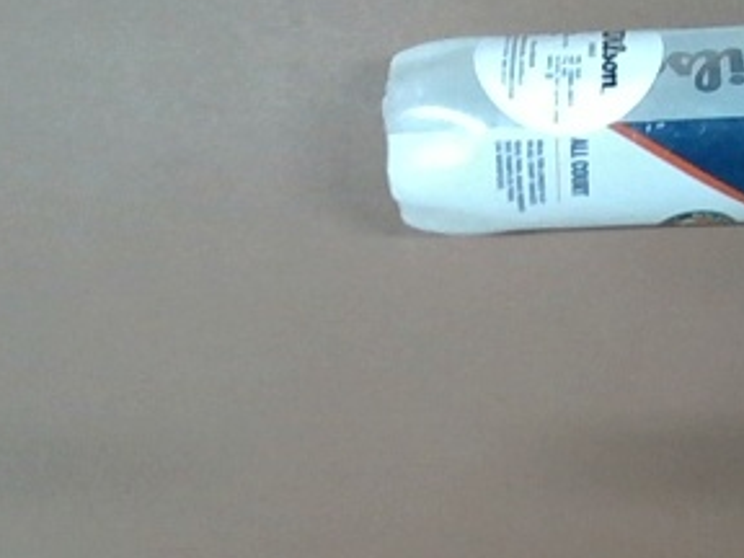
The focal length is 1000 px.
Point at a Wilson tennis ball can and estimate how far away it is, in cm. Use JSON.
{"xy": [685, 125], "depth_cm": 35.8}
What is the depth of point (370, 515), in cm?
48.2
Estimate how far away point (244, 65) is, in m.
0.434
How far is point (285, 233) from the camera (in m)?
0.451
